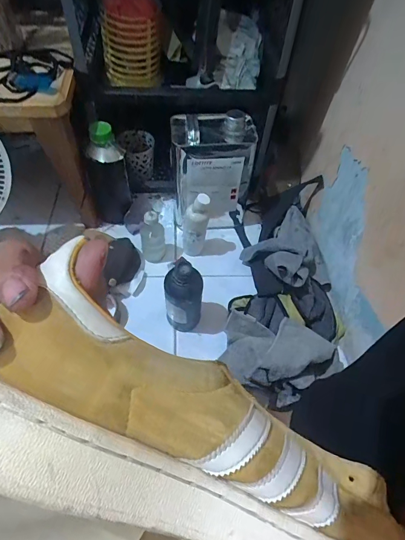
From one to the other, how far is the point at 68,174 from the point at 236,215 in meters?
0.380

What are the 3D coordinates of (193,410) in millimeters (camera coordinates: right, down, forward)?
(-4, 62, 149)

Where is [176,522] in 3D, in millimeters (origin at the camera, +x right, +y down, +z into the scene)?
(-12, 111, 149)

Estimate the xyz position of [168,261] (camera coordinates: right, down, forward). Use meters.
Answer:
(-0.076, -0.020, 0.766)

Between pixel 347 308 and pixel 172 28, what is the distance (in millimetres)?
634

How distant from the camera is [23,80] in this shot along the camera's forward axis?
56.9 centimetres

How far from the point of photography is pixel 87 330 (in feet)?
0.454

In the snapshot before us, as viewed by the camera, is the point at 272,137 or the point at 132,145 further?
the point at 272,137

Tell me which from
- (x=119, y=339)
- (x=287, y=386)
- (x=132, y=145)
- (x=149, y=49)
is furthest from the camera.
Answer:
(x=132, y=145)

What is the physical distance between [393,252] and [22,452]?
56.8 centimetres

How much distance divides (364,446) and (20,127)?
65.8 centimetres

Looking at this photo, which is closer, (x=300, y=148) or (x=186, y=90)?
(x=186, y=90)

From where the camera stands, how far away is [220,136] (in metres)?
0.659

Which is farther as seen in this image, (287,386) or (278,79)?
(278,79)

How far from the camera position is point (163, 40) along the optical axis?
2.269 ft

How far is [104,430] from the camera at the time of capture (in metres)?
0.131

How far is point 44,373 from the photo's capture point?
0.128 m

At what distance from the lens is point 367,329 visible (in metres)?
0.601

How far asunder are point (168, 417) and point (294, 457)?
0.251 feet

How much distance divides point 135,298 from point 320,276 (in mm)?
390

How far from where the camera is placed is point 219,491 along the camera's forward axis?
0.511 ft

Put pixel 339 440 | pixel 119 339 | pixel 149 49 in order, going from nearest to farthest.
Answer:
pixel 119 339 < pixel 339 440 < pixel 149 49

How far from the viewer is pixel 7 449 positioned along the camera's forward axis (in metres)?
0.116
